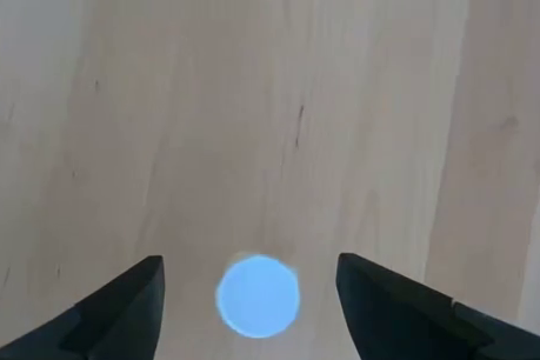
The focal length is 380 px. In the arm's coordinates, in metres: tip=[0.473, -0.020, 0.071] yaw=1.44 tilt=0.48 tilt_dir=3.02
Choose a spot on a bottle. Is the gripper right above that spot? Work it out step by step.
Bottle: pixel (257, 298)
Spot straight below the gripper: (254, 269)
Error right in the image: about 0.001 m
Error up in the image: about -0.009 m
Image right, in the arm's axes = (cos(yaw), sin(yaw)) = (cos(1.44), sin(1.44)) = (0.130, 0.991)
Image up, in the arm's axes = (-sin(yaw), cos(yaw)) = (-0.991, 0.130)
Move = error right * image right + error up * image up = 0.001 * (0.130, 0.991) + (-0.009) * (-0.991, 0.130) = (0.009, 0.000) m
Target = tip + move = (0.473, -0.020) + (0.009, 0.000) = (0.482, -0.020) m
Distance to move = sqrt(0.009^2 + 0.000^2) = 0.009 m
Lined up (within 0.02 m)? 0.009 < 0.02, so yes
